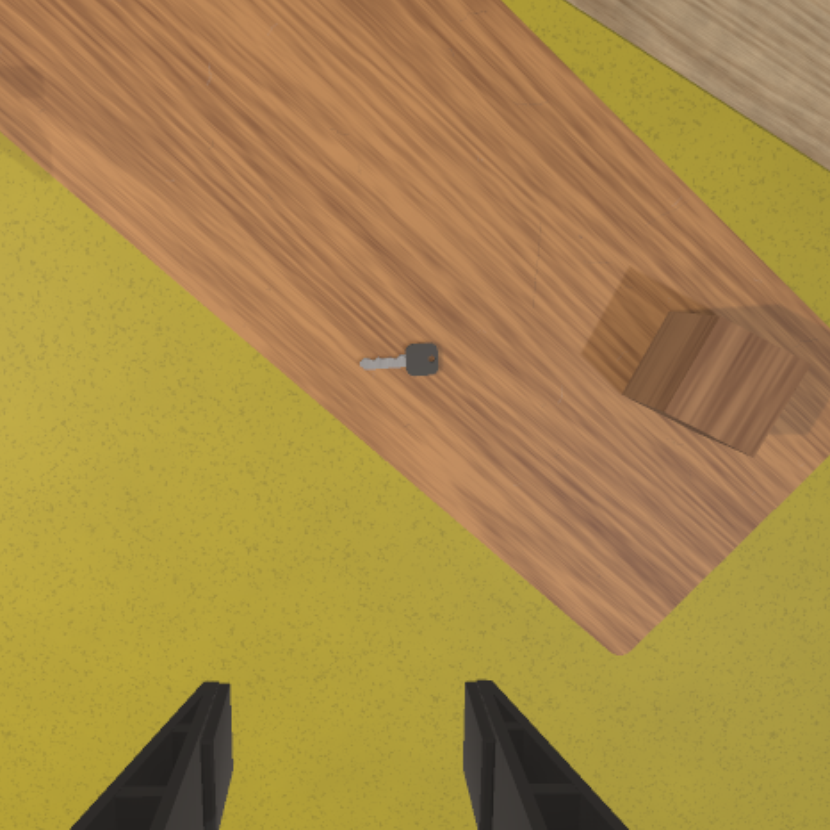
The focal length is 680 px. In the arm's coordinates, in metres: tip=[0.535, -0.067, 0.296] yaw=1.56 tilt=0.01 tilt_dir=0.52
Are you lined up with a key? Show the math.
Key: at (408, 360)
Going straight down, the gripper lands at: (343, 416)
Gap right in the image ~ 0.038 m
Gap up in the image ~ 0.034 m
Image right, in the arm's axes = (cos(yaw), sin(yaw)) = (cos(1.56), sin(1.56)) = (0.011, 1.000)
Image up, in the arm's axes = (-sin(yaw), cos(yaw)) = (-1.000, 0.011)
Move = gap right * image right + gap up * image up = 0.038 * (0.011, 1.000) + 0.034 * (-1.000, 0.011) = (-0.034, 0.038) m
New position = tip + move = (0.535, -0.067) + (-0.034, 0.038) = (0.501, -0.029) m
Length of the move = sqrt((-0.034)**2 + 0.038**2) = 0.051 m
Lined up (within 0.02 m)? 0.051 >= 0.02, so no
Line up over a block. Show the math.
Block: at (716, 380)
Going straight down, the gripper lands at: (343, 416)
Gap right in the image ~ 0.192 m
Gap up in the image ~ 0.029 m
Image right, in the arm's axes = (cos(yaw), sin(yaw)) = (cos(1.56), sin(1.56)) = (0.011, 1.000)
Image up, in the arm's axes = (-sin(yaw), cos(yaw)) = (-1.000, 0.011)
Move = gap right * image right + gap up * image up = 0.192 * (0.011, 1.000) + 0.029 * (-1.000, 0.011) = (-0.027, 0.192) m
New position = tip + move = (0.535, -0.067) + (-0.027, 0.192) = (0.508, 0.125) m
Length of the move = sqrt((-0.027)**2 + 0.192**2) = 0.194 m
Lined up before moving (within 0.02 m)? 0.194 >= 0.02, so no
